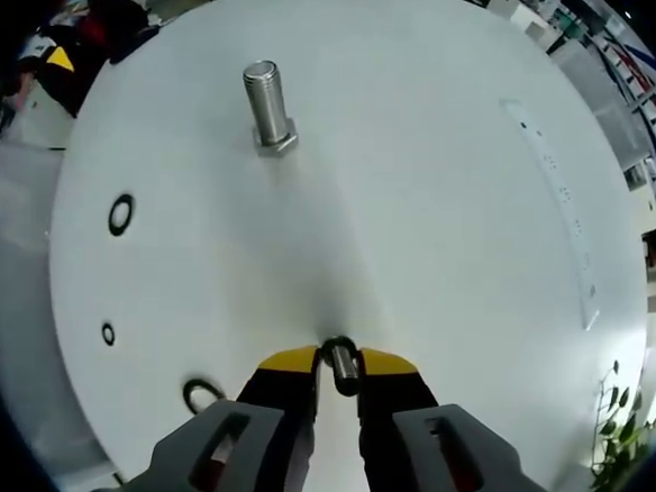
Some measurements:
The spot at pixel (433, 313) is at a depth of 13.8 centimetres.
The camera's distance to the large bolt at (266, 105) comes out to 11.1 centimetres.
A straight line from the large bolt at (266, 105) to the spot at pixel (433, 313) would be 16.0 centimetres long.
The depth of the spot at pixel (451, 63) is 19.6 centimetres.
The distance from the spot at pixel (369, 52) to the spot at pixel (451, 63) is 10.7 centimetres.
